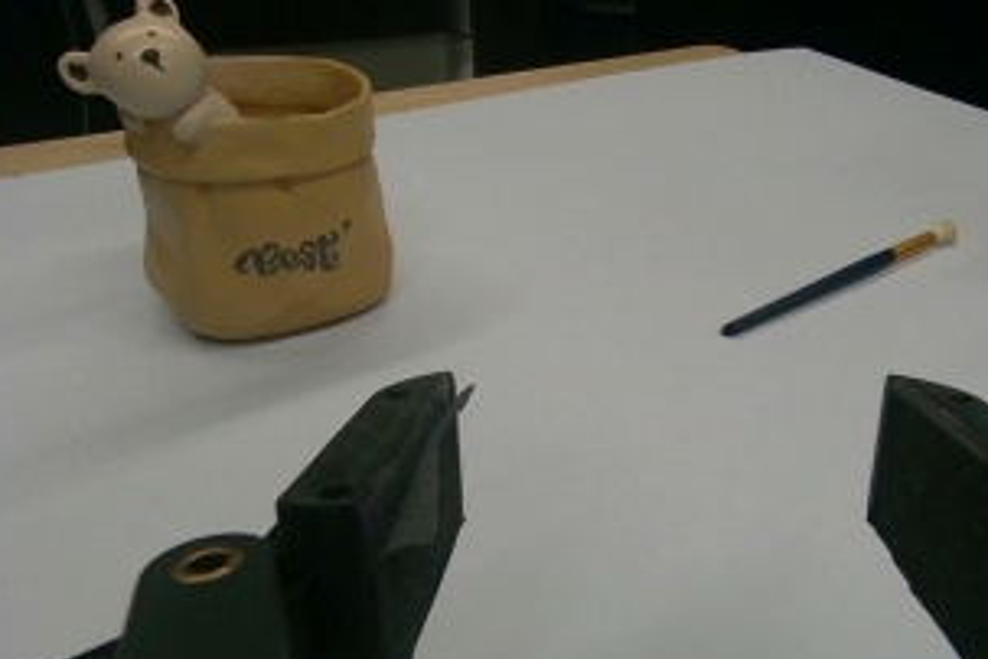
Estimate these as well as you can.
the tan sack-shaped pot width, estimated (m):
0.072
the tan sack-shaped pot depth from viewpoint (m):
0.228
